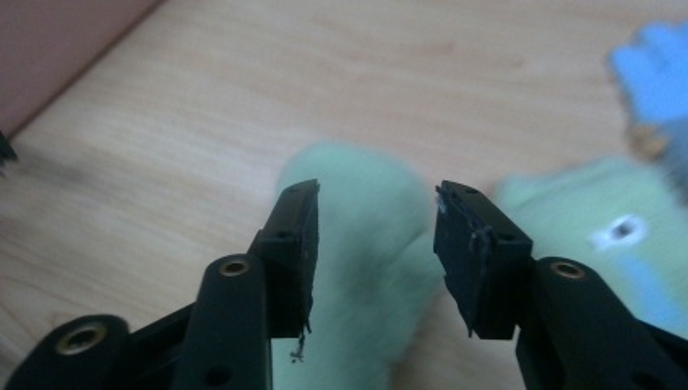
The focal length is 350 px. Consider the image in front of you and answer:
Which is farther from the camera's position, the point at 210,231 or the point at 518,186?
the point at 210,231

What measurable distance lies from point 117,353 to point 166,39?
0.254m

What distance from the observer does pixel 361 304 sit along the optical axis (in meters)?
0.110

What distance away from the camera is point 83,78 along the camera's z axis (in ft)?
0.758

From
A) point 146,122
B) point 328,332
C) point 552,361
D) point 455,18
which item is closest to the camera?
point 552,361

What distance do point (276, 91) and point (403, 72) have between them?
0.254 ft

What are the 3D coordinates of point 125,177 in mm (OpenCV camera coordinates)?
(-117, -9, 188)

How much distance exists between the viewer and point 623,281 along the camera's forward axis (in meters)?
0.121

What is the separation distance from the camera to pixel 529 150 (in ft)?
0.585

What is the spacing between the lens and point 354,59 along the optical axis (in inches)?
8.73

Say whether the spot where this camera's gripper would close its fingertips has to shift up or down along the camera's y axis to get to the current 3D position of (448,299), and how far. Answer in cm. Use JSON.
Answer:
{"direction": "down", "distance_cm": 3.7}

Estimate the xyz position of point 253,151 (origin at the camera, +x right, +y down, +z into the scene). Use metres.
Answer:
(-0.048, -0.023, 0.191)

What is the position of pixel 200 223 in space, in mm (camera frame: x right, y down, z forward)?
(-69, 14, 171)

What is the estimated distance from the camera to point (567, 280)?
61 mm

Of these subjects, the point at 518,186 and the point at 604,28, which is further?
the point at 604,28

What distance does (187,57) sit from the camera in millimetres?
235

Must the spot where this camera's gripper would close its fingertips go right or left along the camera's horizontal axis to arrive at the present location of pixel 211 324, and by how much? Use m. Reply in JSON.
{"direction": "left", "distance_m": 0.028}

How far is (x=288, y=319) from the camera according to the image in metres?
0.069

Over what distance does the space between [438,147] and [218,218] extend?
11.7 centimetres

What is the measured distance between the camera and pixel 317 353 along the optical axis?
0.108m

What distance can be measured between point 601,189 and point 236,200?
0.159 meters

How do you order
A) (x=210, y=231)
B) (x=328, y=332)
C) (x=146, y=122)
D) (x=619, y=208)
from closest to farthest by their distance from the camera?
(x=328, y=332) → (x=619, y=208) → (x=210, y=231) → (x=146, y=122)

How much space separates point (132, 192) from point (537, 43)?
25.1cm

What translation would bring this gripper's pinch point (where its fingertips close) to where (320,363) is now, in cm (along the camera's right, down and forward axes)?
(-1.6, 4.4, -0.6)

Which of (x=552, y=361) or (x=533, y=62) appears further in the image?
(x=533, y=62)

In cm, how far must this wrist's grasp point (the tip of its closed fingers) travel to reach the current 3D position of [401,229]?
1.5

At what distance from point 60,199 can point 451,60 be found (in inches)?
9.17
